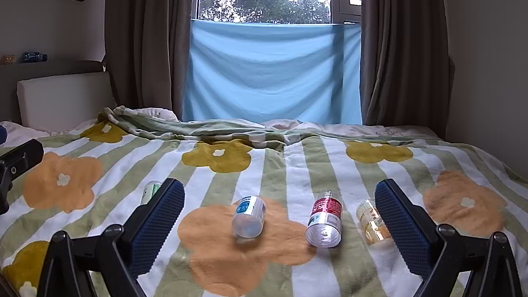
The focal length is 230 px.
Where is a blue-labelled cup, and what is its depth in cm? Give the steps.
Position in the image: (248, 215)
Edges: (234, 213), (264, 220)
Apparent size = √((264 - 234)² + (220 - 213)²) = 31 px
Real size ≈ 5.7 cm
Distance from the camera = focal length · real size / apparent size = 230 · 5.7 / 31 = 42.3 cm
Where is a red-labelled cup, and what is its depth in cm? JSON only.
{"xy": [324, 221], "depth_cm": 36.9}
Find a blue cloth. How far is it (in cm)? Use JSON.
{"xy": [273, 70], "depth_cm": 132.4}
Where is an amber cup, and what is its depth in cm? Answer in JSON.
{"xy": [371, 221], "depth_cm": 36.9}
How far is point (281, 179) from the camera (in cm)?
63.6
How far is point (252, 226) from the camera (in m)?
0.395
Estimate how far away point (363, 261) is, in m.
0.314
